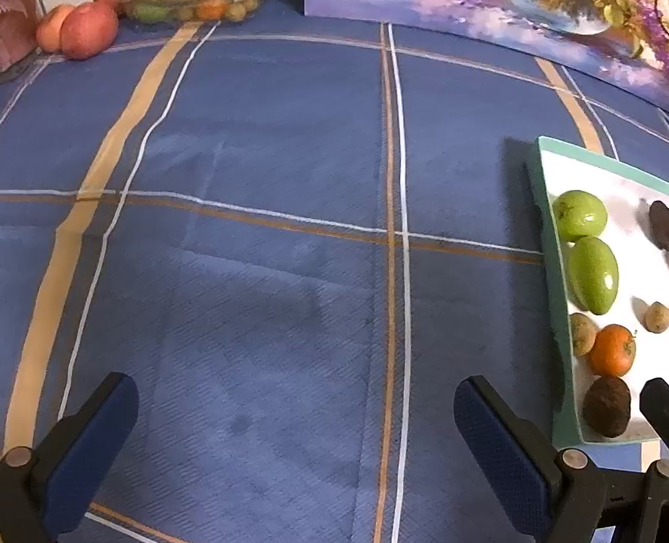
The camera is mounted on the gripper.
How far away does pixel column 55, row 289 sit from the point where this was shot (centimeters)? Answer in JSON. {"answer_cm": 20.8}
Along the viewing direction, how far away is pixel column 268, row 192 (centimeters)? Answer in JSON. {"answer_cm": 25.4}
Of pixel column 361, row 209 and pixel column 441, row 477, which lies nearer to the camera? Answer in JSON. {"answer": "pixel column 441, row 477"}
